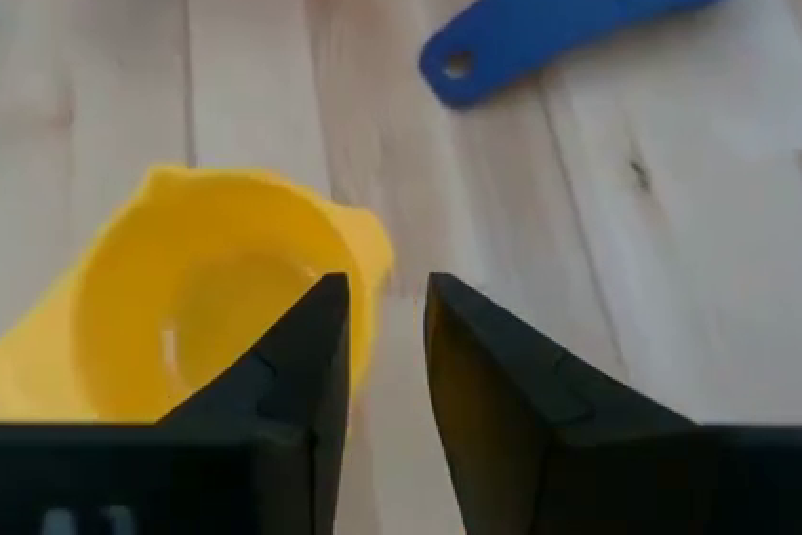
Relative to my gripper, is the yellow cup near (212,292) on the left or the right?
left

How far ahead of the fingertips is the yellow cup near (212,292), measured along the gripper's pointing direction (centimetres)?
7.2

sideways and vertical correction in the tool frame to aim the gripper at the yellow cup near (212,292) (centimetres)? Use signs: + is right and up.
[-4.7, -3.9]

